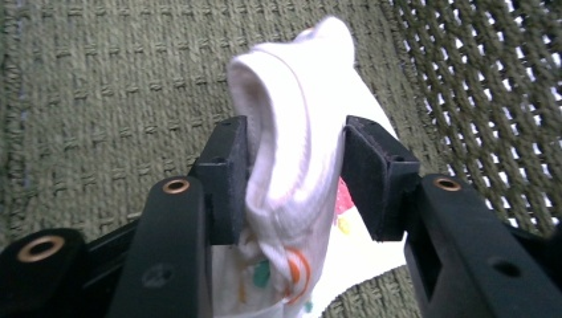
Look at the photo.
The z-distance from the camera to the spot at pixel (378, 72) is 0.209 metres.
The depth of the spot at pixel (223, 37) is 0.186 metres.
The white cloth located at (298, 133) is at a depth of 0.098 metres.
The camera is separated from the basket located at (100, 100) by 0.157 metres.
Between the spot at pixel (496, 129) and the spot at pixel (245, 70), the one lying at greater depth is the spot at pixel (496, 129).
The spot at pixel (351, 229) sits 0.142 metres from the camera.
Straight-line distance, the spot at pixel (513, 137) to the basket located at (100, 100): 0.226 metres.
